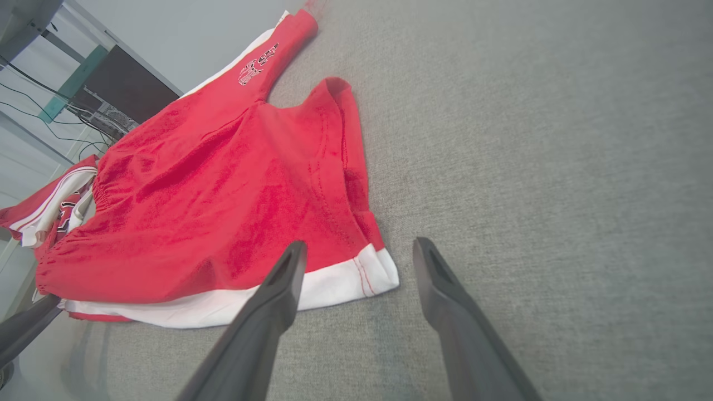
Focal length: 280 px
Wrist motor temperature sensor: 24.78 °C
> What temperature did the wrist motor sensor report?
24.78 °C
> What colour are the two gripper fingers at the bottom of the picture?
The two gripper fingers are dark grey.
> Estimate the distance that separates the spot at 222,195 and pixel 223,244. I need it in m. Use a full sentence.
The estimated distance from pixel 223,244 to the spot at 222,195 is 0.061 m.
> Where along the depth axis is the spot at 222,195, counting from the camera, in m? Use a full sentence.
The z-distance from the camera to the spot at 222,195 is 0.214 m.
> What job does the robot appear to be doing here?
It seems to be handling a piece of clothing, perhaps to fold it or spread it out.
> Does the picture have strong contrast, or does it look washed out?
It looks a bit hazy and washed out.
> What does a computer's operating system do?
It manages the computer's hardware and lets other programs run on it.
